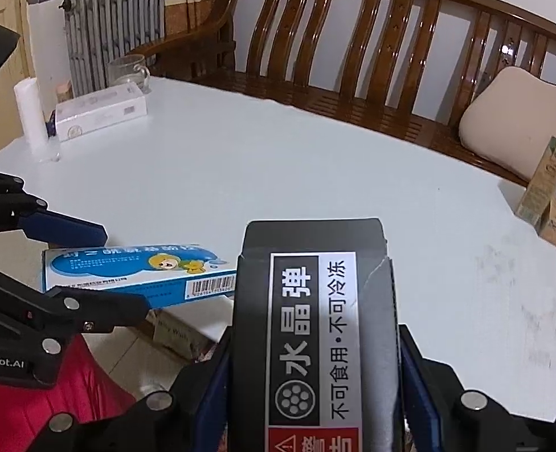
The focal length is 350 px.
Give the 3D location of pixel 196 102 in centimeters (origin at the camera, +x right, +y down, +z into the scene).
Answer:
(-17.5, -26.0, 69.5)

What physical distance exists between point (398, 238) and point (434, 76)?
1188 mm

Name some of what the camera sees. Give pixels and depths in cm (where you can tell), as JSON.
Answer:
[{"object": "glass jar", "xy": [127, 71]}, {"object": "black carton", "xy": [312, 356], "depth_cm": 9.4}, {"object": "white box", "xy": [101, 111], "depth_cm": 58.3}]

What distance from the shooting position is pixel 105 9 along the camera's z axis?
1.038 metres

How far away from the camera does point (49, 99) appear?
1191 millimetres

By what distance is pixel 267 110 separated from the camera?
667 millimetres

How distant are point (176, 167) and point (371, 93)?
3.530ft

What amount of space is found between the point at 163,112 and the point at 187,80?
97.4 centimetres

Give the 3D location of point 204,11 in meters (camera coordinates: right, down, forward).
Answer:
(-0.370, -1.006, 1.406)

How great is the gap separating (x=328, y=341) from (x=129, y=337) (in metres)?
0.898

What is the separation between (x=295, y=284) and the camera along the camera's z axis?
0.352 ft

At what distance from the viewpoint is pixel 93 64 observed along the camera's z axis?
113.9 cm

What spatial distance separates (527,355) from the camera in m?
0.272

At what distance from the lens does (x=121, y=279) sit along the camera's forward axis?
0.161 meters

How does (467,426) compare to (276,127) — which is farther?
(276,127)

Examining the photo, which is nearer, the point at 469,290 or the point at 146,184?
the point at 469,290

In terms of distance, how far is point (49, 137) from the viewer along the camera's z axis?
0.580 meters

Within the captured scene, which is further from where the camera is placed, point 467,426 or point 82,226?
point 82,226
